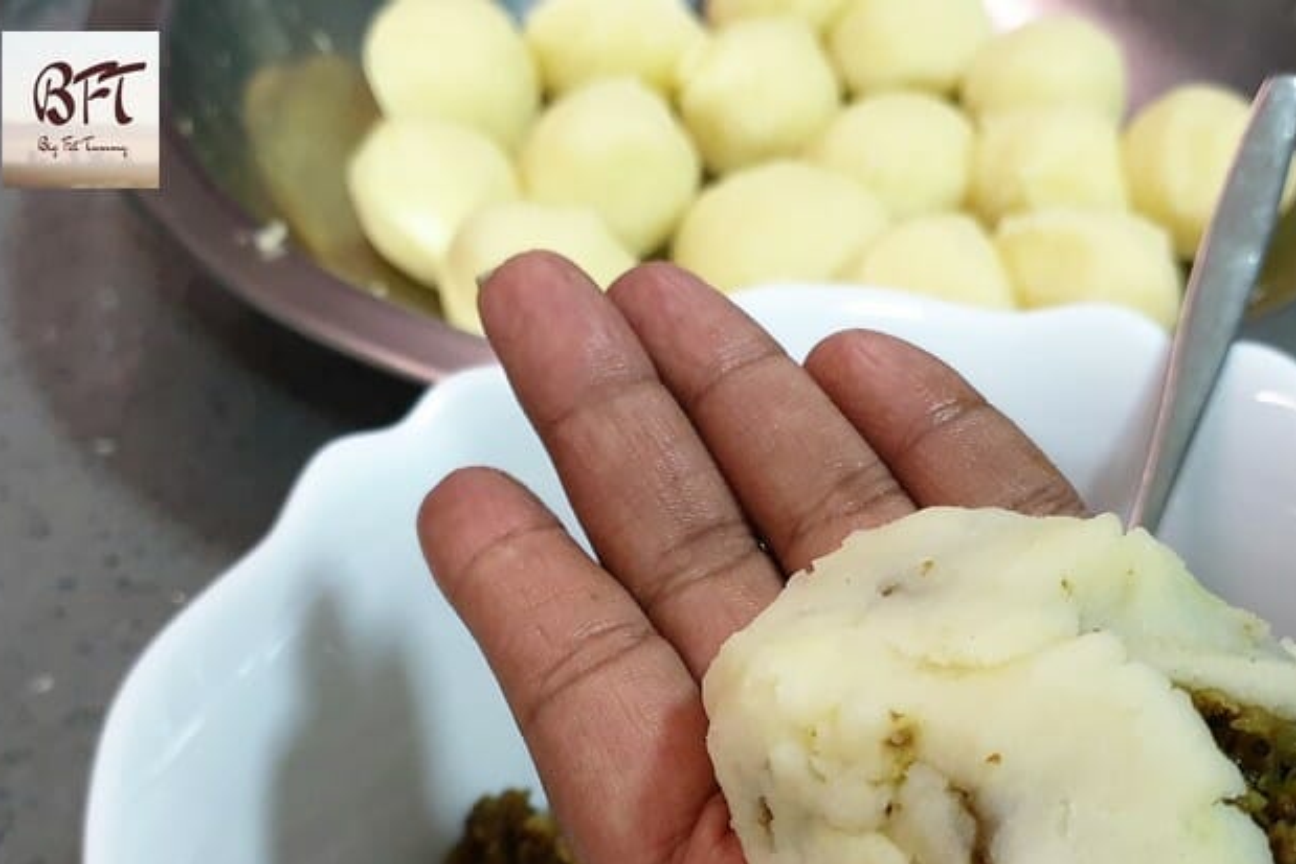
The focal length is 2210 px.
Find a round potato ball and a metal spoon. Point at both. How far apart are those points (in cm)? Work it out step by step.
Round potato ball: pixel (777, 226), depth ≈ 41.9 cm
Metal spoon: pixel (1219, 287), depth ≈ 32.6 cm
Difference in the image plane ≈ 7.1 cm
Depth difference = 41.9 - 32.6 = 9.3 cm
Total distance = sqrt(difference in the image plane^2 + depth difference^2) = sqrt(7.1^2 + 9.3^2) = 11.7 cm
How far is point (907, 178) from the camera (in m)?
0.450
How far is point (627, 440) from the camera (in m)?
0.316
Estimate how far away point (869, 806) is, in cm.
25.5
